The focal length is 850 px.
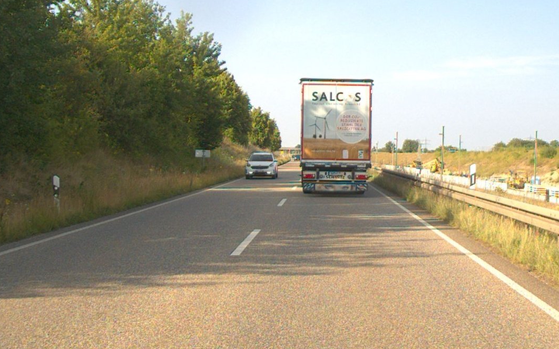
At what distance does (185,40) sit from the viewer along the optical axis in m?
60.9

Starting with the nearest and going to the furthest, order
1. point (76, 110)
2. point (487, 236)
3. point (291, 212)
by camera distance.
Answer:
point (487, 236) → point (291, 212) → point (76, 110)

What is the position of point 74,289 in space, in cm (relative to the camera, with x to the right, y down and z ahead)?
(-233, 125, 1000)

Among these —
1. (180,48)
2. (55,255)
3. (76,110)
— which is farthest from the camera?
(180,48)

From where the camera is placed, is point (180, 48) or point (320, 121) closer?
point (320, 121)

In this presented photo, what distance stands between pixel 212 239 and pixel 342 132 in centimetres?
1456

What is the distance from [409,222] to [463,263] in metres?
7.04

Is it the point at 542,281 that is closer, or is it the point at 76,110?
the point at 542,281

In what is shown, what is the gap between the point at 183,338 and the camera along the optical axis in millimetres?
7282

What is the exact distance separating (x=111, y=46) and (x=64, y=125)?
760 centimetres

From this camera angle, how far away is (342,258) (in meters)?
12.6

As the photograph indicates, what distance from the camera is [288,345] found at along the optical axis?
7045mm

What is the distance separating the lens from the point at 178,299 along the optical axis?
911 centimetres

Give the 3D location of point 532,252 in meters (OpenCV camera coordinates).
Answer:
(3.49, 1.03, 11.52)

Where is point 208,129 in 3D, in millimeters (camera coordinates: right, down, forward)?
(-5664, -3435, 68846)

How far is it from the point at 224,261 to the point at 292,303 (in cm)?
349

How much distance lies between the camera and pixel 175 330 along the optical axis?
7642 mm

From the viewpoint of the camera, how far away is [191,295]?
9.44 metres

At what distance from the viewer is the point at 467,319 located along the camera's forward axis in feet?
26.3

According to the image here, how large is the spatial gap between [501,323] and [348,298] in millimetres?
1918

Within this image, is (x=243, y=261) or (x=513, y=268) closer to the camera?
(x=513, y=268)

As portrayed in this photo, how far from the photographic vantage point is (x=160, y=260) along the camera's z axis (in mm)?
12583

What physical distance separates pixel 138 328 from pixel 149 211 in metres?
16.1
